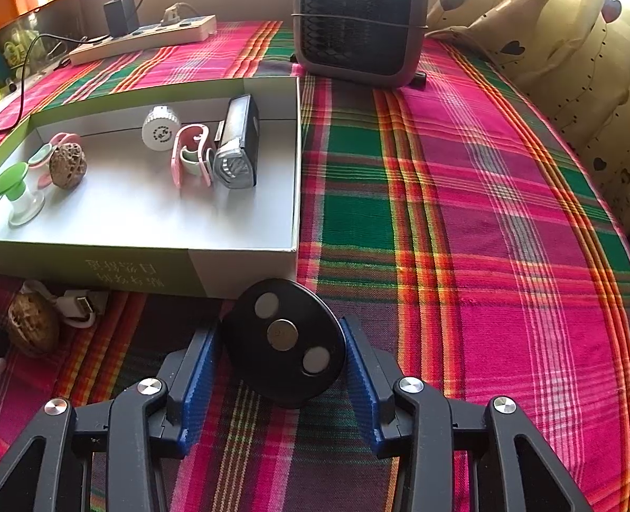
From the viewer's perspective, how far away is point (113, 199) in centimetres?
16.7

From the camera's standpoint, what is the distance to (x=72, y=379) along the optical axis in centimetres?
10.5

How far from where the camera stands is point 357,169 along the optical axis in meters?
0.19

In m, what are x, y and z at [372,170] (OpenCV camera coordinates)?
(0.036, -0.052, 0.193)

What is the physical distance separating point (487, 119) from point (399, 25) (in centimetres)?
11.7

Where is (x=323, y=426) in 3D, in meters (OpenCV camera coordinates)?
(0.005, 0.062, 0.108)

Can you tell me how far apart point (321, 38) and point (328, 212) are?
179 mm

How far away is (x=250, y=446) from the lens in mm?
101

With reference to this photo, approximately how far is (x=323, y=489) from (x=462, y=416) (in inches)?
2.21

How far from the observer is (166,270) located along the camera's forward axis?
0.380ft

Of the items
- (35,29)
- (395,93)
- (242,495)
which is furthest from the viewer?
(35,29)

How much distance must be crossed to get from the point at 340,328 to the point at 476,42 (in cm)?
51.2

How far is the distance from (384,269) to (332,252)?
2.6 cm

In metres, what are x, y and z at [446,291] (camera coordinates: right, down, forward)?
(0.062, 0.017, 0.145)

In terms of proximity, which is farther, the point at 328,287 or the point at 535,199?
the point at 535,199

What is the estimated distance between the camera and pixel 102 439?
59mm

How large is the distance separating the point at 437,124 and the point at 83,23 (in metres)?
0.75

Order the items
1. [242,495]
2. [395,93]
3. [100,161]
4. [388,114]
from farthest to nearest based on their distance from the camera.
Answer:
[395,93], [388,114], [100,161], [242,495]

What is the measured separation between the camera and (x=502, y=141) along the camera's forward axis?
23.2 cm

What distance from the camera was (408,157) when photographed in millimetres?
204

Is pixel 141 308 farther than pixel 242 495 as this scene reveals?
Yes

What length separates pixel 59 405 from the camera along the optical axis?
0.06m
